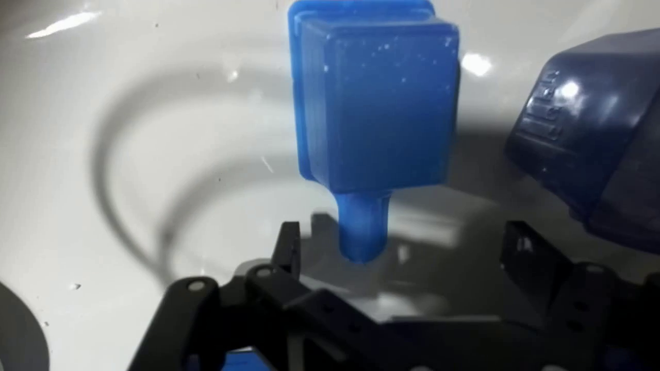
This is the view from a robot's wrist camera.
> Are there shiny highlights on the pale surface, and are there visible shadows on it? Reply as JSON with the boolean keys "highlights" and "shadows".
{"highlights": true, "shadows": true}
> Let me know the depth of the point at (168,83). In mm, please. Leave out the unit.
155
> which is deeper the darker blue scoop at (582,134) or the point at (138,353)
darker blue scoop at (582,134)
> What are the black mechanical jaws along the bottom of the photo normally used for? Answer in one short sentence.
They are used for gripping and picking up objects.
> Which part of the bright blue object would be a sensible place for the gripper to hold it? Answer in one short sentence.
Close the jaws gently around the narrow stem that points toward the gripper.
